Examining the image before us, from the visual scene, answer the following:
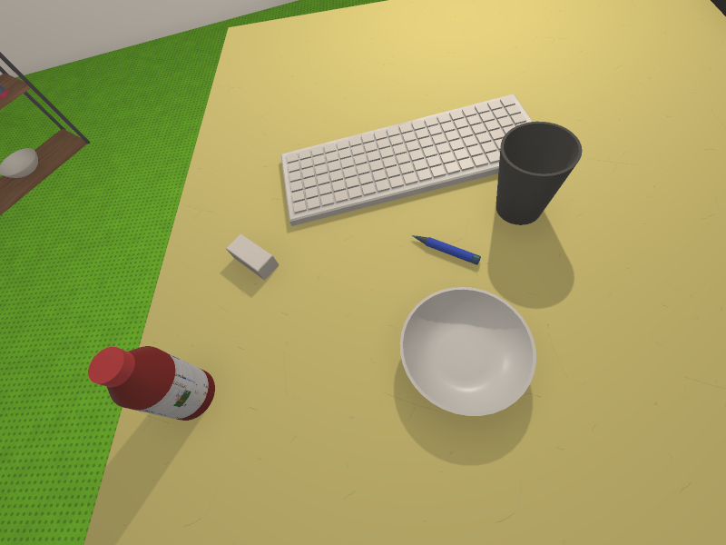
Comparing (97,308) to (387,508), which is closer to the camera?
(387,508)

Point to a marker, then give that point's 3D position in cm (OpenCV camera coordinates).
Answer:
[449,249], at (10.2, -2.7, 43.2)

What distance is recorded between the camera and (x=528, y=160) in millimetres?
429

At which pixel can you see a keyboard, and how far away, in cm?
(398,160), 50.3 cm

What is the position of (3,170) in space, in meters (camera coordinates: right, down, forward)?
(-1.755, -0.498, 1.783)

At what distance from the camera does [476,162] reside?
0.482 m

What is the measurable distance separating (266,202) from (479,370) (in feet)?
1.179

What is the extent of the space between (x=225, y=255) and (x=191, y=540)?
30.9cm

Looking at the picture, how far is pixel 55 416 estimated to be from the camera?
3.917 feet

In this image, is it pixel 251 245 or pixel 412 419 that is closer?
pixel 412 419

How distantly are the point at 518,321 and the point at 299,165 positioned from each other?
35.7cm

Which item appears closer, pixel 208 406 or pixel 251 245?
pixel 208 406

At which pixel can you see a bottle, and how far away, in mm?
[153, 381], 315 mm

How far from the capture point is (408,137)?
521mm

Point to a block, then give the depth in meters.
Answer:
(252, 256), 0.449 meters

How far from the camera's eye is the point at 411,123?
53.9 cm

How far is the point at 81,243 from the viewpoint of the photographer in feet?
5.080

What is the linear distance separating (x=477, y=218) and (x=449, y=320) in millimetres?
145

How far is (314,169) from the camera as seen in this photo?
20.53 inches

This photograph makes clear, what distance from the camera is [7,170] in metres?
1.800

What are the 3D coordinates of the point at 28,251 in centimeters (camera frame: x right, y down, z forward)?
(-143.8, -9.2, 157.1)
